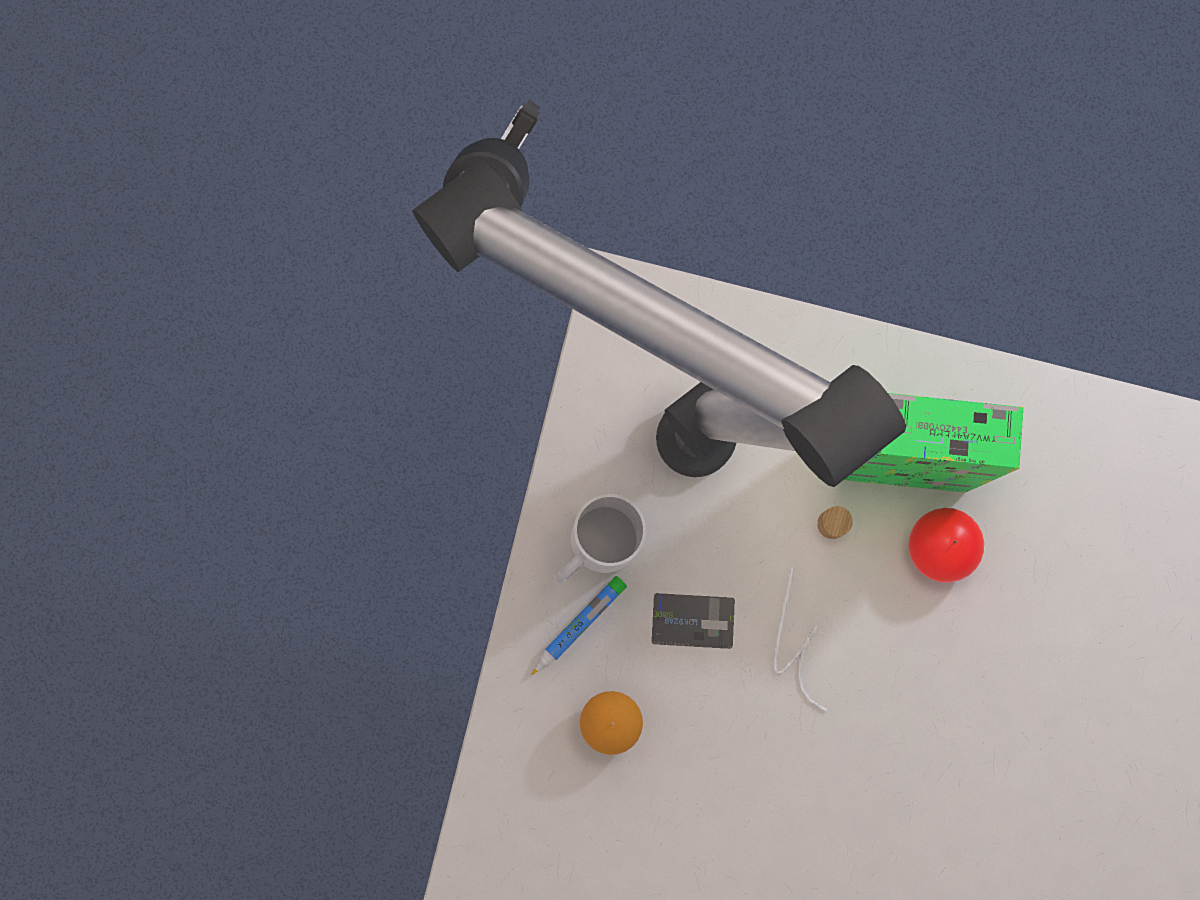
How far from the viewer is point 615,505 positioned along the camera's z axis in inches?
76.50

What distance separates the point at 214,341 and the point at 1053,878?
155.4 cm

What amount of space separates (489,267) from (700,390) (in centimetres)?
118.1

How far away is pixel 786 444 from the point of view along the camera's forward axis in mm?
1495

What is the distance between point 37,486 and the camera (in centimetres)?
284.8

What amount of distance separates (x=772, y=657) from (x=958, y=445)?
329mm

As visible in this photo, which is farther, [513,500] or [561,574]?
[513,500]

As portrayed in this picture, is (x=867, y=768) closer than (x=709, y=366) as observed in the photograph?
No

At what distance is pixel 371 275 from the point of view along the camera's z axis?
2914 millimetres

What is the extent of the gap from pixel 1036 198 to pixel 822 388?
171.1 centimetres

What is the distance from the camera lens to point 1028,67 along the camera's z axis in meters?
3.01

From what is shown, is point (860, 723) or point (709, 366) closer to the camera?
point (709, 366)

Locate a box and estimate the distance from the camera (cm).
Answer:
[948,445], 178.4 cm

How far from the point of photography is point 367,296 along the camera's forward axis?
114.55 inches

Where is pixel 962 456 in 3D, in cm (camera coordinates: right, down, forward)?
(34.7, 0.6, 178.3)

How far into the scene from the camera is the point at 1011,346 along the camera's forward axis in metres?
2.95

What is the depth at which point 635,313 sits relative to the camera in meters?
1.44

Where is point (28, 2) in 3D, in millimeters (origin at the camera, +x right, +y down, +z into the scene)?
(-904, -708, 2946)
